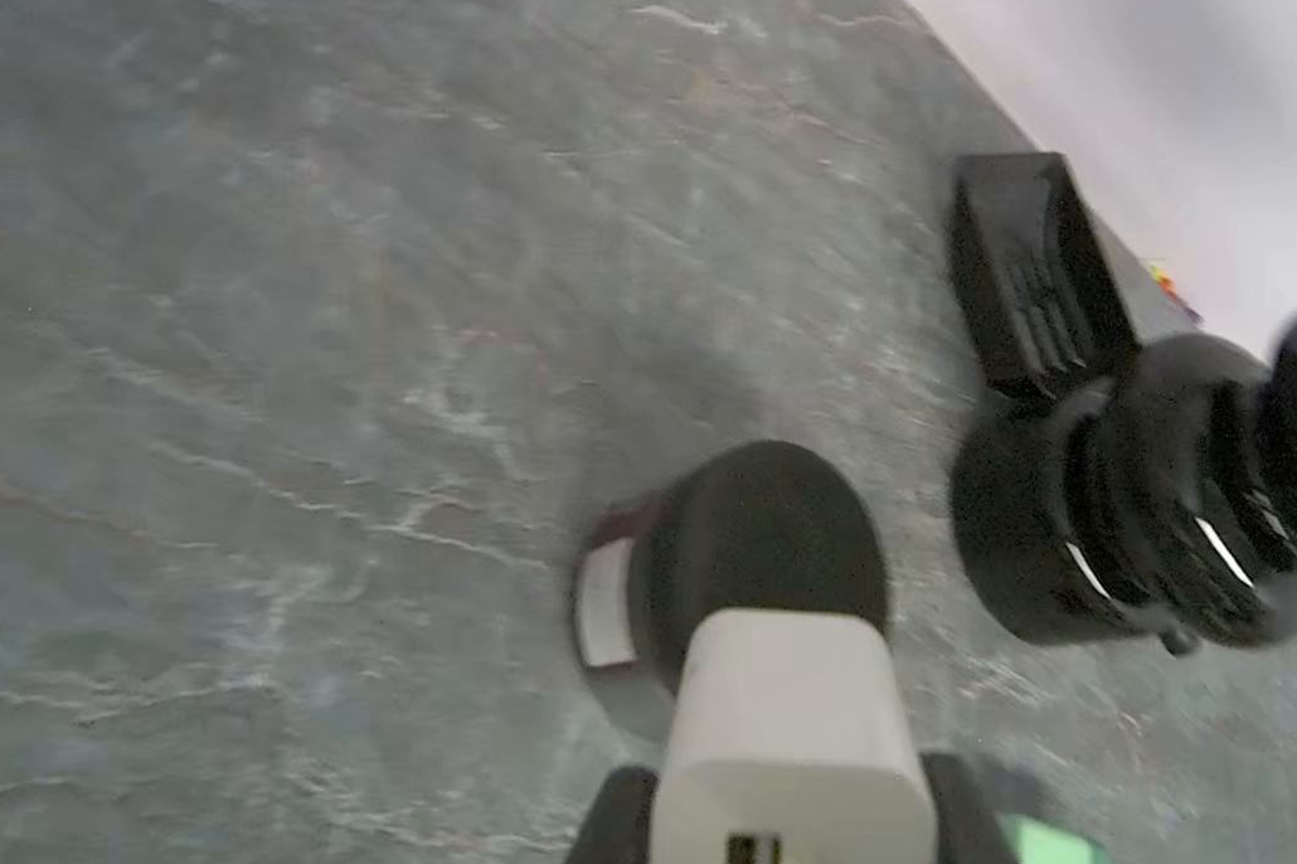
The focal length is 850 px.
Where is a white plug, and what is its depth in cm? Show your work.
Location: (791, 801)
Opposite edges: (651, 831), (936, 846)
Apparent size = sqrt((936 - 651)^2 + (846 - 831)^2) = 285 px
Actual size ≈ 2.4 cm
Distance from the camera = focal length * actual size / apparent size = 850 * 2.4 / 285 = 7.2 cm
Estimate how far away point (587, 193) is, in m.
0.290
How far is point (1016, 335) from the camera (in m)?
0.367
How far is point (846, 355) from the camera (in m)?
0.339
